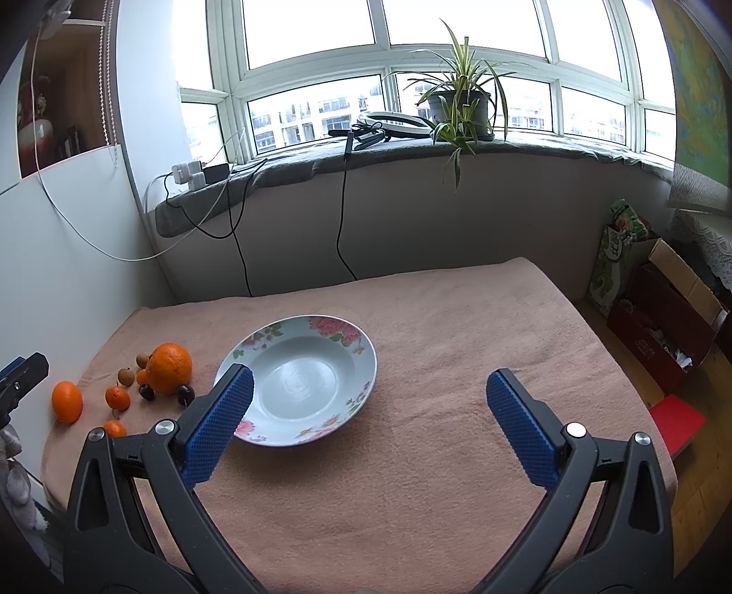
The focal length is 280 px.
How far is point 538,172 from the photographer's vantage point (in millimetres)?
491

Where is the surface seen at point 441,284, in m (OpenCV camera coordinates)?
(0.110, -0.006, 0.415)

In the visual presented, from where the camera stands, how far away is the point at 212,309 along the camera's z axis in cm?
44.6

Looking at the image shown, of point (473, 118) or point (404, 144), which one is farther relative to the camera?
point (404, 144)

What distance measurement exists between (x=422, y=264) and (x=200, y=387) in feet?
1.560

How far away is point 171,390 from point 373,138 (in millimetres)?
609

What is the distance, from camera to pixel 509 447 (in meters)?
0.188

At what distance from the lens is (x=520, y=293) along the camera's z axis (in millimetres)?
364

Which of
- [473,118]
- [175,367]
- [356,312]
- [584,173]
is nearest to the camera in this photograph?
[175,367]

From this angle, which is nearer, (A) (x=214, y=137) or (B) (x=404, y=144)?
(B) (x=404, y=144)

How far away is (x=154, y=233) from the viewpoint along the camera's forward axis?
0.544m

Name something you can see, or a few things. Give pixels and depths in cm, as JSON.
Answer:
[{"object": "potted plant", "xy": [462, 105], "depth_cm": 40.0}, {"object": "empty floral plate", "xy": [320, 338], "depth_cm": 32.6}, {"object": "large orange", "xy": [169, 368], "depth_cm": 27.3}]

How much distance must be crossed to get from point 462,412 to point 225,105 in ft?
4.597

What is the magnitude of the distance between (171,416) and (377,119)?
941mm

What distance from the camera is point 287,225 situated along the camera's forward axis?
537 mm

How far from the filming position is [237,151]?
3.597 ft

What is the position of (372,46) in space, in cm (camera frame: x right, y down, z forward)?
(1.8, -104.7, 88.4)

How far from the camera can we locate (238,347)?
1.012 feet
